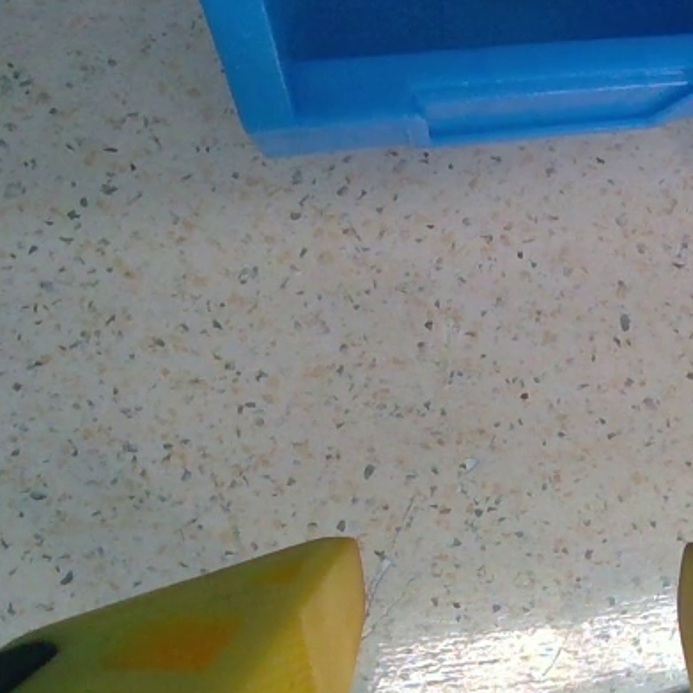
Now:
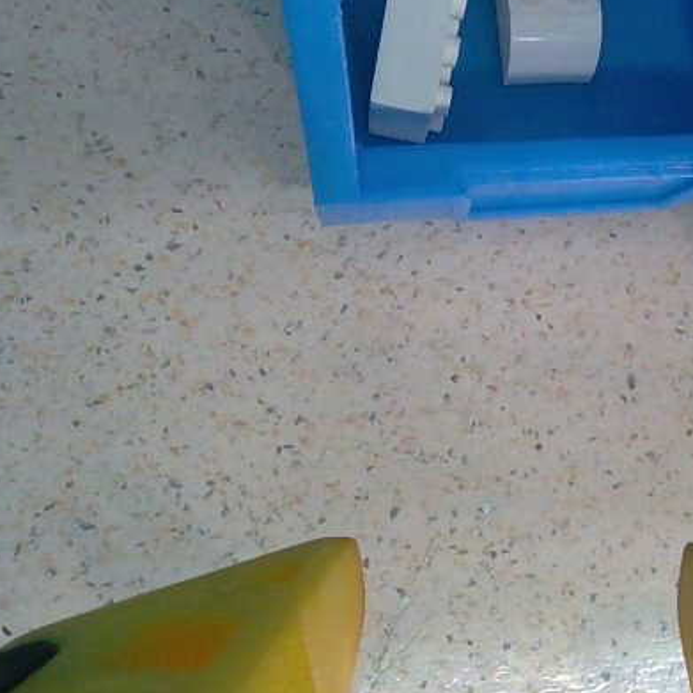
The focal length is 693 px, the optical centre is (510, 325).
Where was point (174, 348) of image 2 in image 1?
[118, 302]
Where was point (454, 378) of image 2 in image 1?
[429, 324]
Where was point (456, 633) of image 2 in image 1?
[441, 596]
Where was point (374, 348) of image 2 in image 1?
[339, 294]
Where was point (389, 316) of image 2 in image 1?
[353, 259]
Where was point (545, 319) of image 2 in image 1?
[527, 257]
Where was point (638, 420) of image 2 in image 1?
[634, 365]
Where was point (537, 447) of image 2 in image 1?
[523, 397]
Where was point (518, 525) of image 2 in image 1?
[504, 481]
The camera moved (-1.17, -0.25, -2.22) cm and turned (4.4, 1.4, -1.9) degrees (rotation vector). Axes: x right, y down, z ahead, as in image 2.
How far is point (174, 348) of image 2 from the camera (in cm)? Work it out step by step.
Match in image 1: (118, 302)
Lens distortion: small
With the camera's turn undone = (118, 302) rotated by (-4.4, -1.4, 1.9) degrees = (96, 342)
Parallax in x = 96 - 174 = -78 px
Pixels from centre = 96 - 510 = -414 px
Depth = (focal length * move right - pixels from centre * move ahead) / parallax = (693 * (-1.17) - (-414) * (-2.22)) / (-78) = (-810.81 - 919.08) / (-78) = -1729.89 / (-78) = 22.2 cm
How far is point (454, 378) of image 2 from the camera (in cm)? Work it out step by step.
Match in image 1: (429, 324)
Lens distortion: small
With the camera's turn undone = (429, 324) rotated by (-4.4, -1.4, 1.9) degrees = (411, 374)
Parallax in x = 411 - 454 = -43 px
Pixels from centre = 411 - 510 = -99 px
Depth = (focal length * move right - pixels from centre * move ahead) / parallax = (693 * (-1.17) - (-99) * (-2.22)) / (-43) = (-810.81 - 219.78) / (-43) = -1030.59 / (-43) = 24.0 cm
